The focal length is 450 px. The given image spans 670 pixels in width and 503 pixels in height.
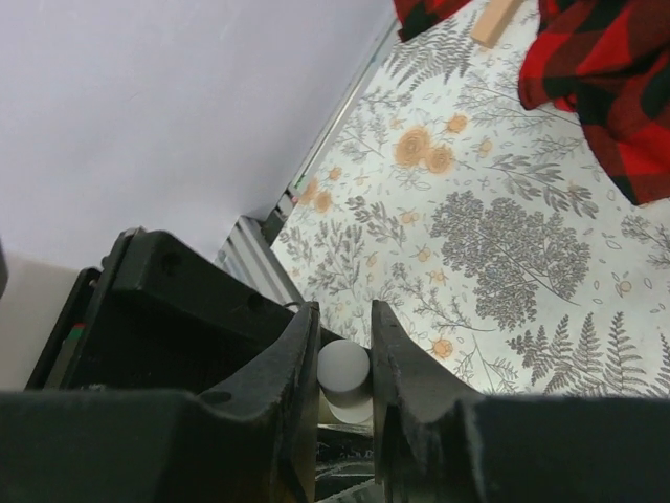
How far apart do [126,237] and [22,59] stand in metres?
0.449

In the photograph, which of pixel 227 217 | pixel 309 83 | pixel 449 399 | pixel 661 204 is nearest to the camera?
pixel 449 399

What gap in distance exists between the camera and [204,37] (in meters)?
0.528

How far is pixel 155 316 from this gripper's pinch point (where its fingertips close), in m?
0.059

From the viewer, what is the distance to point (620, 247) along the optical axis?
328 mm

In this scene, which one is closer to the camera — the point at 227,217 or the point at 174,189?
the point at 174,189

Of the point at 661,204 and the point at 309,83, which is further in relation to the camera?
the point at 309,83

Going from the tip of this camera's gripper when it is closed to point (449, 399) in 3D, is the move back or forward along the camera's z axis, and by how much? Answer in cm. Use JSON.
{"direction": "back", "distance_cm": 7.7}

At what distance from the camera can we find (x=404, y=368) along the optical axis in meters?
0.089

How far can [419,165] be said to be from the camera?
0.479 m

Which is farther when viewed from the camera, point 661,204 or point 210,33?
point 210,33

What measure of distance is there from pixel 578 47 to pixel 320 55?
0.365 metres

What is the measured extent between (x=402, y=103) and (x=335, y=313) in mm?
253

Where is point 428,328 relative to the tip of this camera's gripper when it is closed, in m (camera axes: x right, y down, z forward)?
(0.087, 0.054, 0.285)

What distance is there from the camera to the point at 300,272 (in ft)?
1.920

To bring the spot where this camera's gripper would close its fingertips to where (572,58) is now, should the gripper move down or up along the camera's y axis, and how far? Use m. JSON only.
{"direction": "up", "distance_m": 0.158}

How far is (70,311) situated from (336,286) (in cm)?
41.1

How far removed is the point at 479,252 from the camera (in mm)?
410

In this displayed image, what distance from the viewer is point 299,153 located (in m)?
0.689

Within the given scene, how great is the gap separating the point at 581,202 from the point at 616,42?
0.120 meters

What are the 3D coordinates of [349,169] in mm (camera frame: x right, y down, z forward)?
(18, -101, 558)

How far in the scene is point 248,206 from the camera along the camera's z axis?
0.707m

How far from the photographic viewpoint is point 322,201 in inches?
22.89

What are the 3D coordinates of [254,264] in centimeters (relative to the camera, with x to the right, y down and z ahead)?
(-11.4, 1.9, 65.4)

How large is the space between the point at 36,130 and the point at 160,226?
19.5cm

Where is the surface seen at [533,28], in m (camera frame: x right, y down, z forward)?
(0.183, -0.205, 0.411)

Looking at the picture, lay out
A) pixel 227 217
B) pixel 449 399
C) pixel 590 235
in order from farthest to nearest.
pixel 227 217 > pixel 590 235 > pixel 449 399
